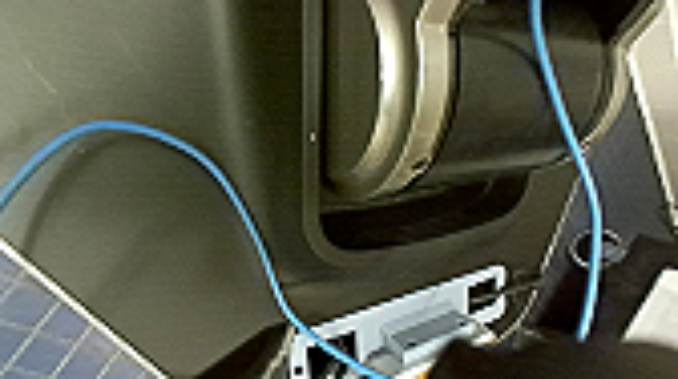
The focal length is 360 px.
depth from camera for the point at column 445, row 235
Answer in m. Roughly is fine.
approx. 0.25 metres
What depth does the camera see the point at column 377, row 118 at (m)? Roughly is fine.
approx. 0.15 metres
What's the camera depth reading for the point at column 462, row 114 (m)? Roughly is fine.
approx. 0.15 metres
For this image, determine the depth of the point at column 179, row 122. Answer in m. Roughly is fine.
approx. 0.18 metres
